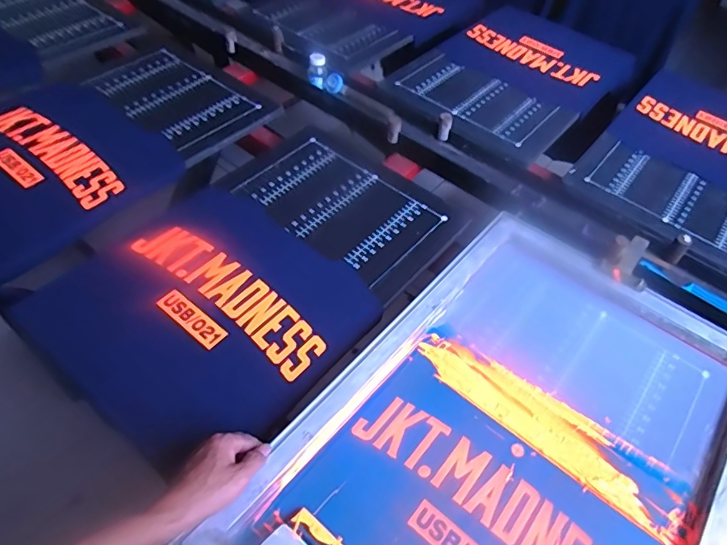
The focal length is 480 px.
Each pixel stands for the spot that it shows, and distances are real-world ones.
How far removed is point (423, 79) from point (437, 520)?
2.952 feet

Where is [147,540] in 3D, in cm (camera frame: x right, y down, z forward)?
(-18.8, 23.6, 44.3)

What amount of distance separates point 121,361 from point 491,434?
19.52 inches

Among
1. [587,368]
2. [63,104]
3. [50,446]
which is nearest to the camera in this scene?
[587,368]

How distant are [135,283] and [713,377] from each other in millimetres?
830

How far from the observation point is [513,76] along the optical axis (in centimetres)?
111.2

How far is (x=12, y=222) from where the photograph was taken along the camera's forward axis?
0.814 meters

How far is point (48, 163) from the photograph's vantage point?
0.877 m

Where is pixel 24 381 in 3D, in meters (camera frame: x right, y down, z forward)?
(-0.993, 0.322, 1.522)

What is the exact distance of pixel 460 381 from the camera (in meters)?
0.638

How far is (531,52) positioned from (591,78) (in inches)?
6.42

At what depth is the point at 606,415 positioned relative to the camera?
0.603 m

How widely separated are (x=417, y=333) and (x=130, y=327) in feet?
1.283

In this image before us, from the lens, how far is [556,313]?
695 millimetres

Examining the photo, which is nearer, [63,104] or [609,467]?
[609,467]

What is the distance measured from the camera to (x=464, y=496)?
54.5 cm

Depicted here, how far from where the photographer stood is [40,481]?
133.7 cm

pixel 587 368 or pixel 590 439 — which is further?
pixel 587 368

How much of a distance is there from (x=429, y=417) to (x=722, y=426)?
1.257 ft

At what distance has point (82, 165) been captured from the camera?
0.877m

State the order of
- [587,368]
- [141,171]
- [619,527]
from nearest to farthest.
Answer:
[619,527], [587,368], [141,171]

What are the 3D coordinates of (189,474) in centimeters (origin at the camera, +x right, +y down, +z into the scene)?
(-16.8, 19.7, 48.8)

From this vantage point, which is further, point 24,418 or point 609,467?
point 24,418
